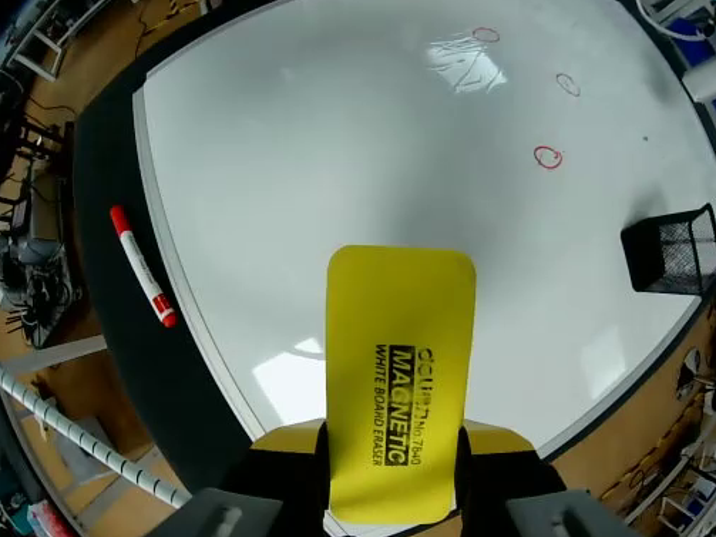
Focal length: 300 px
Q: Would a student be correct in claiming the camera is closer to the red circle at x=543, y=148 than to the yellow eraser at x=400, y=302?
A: no
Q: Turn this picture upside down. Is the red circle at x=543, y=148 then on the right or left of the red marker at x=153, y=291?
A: left
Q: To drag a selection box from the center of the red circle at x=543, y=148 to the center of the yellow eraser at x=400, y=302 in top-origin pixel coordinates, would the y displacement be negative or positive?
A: positive
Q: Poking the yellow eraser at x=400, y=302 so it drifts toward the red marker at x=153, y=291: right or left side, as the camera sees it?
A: right
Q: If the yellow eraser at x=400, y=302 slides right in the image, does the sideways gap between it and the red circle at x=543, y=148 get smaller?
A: yes
